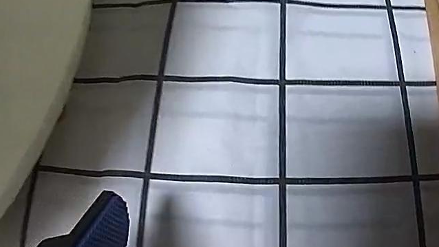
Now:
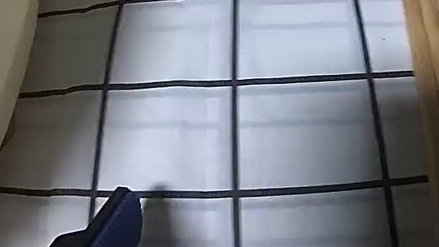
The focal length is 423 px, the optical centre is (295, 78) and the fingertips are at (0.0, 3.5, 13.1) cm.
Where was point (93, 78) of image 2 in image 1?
[148, 68]
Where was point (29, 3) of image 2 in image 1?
out of view
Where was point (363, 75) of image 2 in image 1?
[396, 82]
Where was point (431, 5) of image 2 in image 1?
out of view
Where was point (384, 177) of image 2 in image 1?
[412, 173]
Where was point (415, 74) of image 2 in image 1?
[437, 85]
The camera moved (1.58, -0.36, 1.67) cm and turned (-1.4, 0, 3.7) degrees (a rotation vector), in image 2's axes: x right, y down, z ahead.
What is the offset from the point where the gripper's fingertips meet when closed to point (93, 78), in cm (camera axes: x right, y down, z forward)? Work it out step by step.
Same point in image 1: (148, 68)
Lens distortion: too large to triangulate
Depth by eye ≈ 14.5 cm
Right of the camera ≈ -7.5 cm
Down from the camera ≈ 0.0 cm
From the fingertips = (right, down, depth) − fingertips = (-7.5, 0.0, 14.5) − (0.0, 3.5, 13.1) = (-7.5, -3.5, 1.4) cm
Between the fingers? no
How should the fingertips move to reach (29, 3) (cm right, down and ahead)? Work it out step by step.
Same point in image 1: out of view, so can't triangulate
Depth by eye ≈ 13.5 cm
Right of the camera ≈ -10.0 cm
Down from the camera ≈ -2.8 cm
From the fingertips = (right, down, depth) − fingertips = (-10.0, -2.8, 13.5) − (0.0, 3.5, 13.1) = (-10.0, -6.3, 0.4) cm
Between the fingers? no
